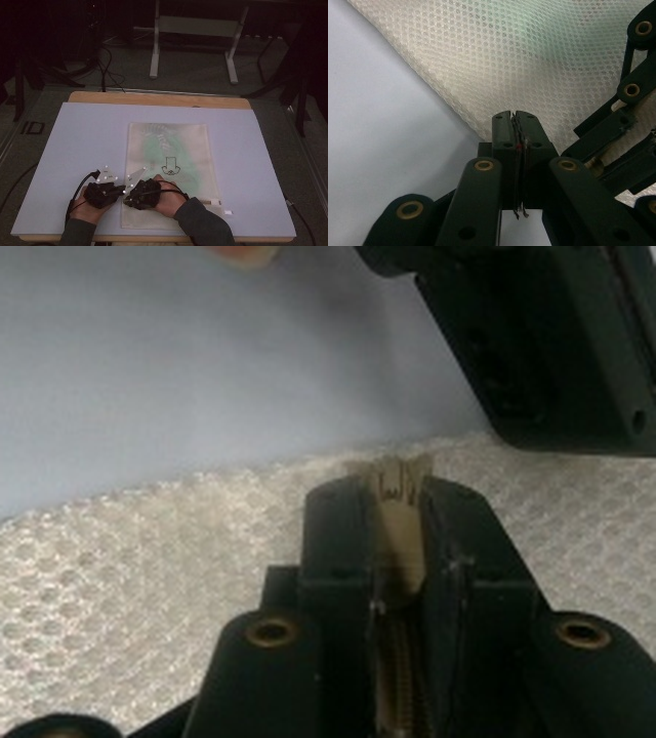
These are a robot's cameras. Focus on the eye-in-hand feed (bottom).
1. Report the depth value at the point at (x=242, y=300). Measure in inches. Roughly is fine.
approx. 5 inches
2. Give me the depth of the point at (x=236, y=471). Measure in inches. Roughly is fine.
approx. 5 inches
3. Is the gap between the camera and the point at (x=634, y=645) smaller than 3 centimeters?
no
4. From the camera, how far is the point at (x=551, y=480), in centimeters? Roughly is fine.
approx. 12 centimeters
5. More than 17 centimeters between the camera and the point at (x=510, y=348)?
no
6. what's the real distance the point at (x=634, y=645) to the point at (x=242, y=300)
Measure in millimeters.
approx. 102 millimeters
